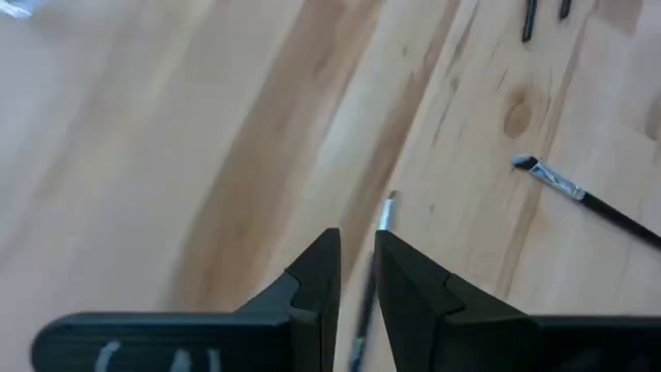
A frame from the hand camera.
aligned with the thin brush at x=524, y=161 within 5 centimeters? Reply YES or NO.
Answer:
NO
